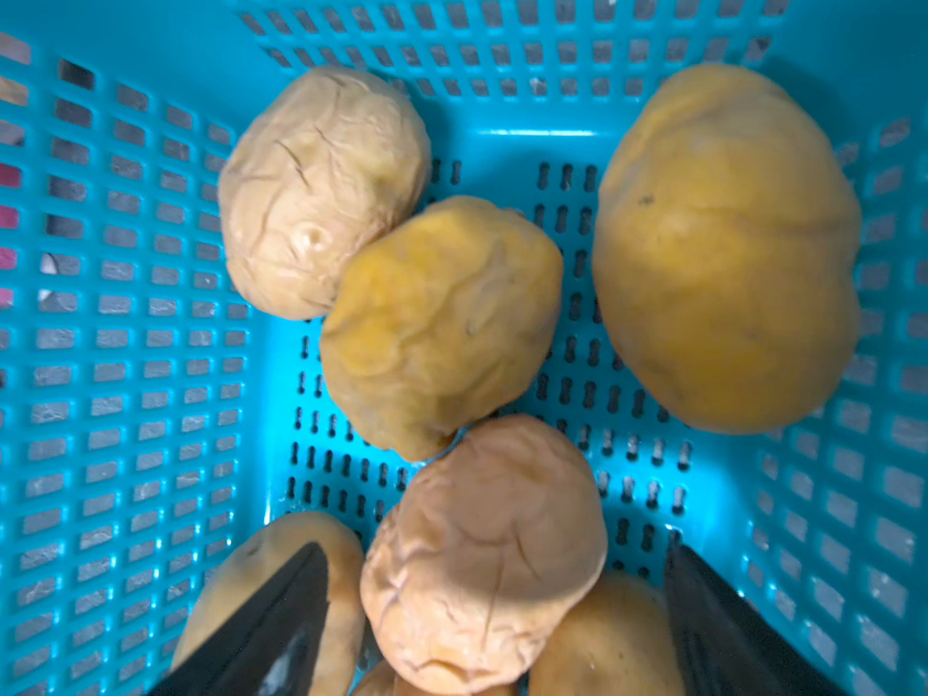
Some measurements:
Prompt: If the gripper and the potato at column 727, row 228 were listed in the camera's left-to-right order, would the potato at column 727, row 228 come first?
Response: no

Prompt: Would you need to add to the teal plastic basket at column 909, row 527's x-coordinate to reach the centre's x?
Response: no

